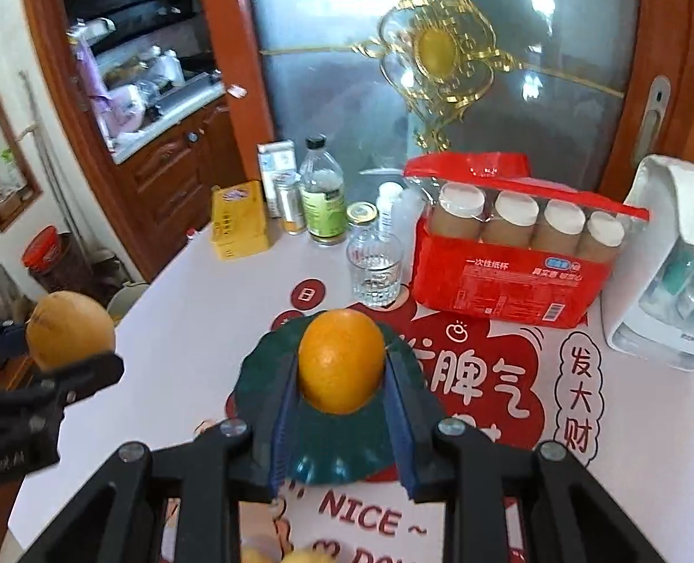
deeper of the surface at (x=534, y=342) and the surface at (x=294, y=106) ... The surface at (x=294, y=106)
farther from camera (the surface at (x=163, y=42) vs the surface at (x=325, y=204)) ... The surface at (x=163, y=42)
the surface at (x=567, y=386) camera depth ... 39.6 cm
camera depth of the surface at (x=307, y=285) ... 55.6 cm
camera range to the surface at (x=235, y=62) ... 49.6 cm
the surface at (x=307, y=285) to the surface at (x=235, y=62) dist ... 42.0 cm
